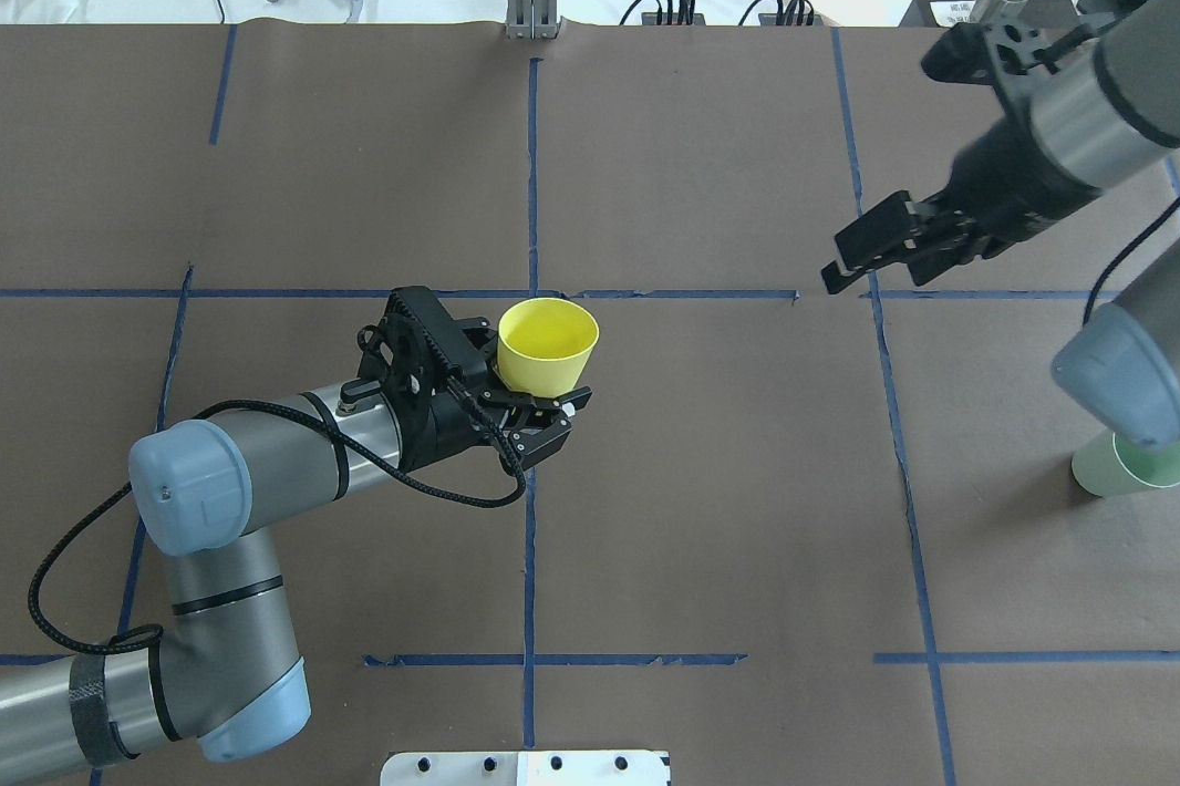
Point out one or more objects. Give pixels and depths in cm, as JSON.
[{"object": "aluminium frame post", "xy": [530, 13], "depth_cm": 99.1}]
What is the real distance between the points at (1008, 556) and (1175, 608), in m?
0.17
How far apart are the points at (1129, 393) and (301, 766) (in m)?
0.71
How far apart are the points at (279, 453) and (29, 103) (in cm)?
82.1
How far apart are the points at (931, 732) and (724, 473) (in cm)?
30.8
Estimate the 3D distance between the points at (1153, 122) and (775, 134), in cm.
60.4
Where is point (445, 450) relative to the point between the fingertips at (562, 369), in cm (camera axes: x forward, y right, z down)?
-10.2, -8.5, 6.0
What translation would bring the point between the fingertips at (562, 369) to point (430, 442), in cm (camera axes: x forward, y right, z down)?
-11.9, -9.4, 5.3
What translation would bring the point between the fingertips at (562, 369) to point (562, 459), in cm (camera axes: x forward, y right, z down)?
17.4, 0.3, 9.3
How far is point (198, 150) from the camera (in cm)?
96.9
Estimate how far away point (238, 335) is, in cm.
87.6
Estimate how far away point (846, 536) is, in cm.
79.9
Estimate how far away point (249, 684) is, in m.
0.52
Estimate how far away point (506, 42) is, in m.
1.03
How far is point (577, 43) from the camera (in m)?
1.03
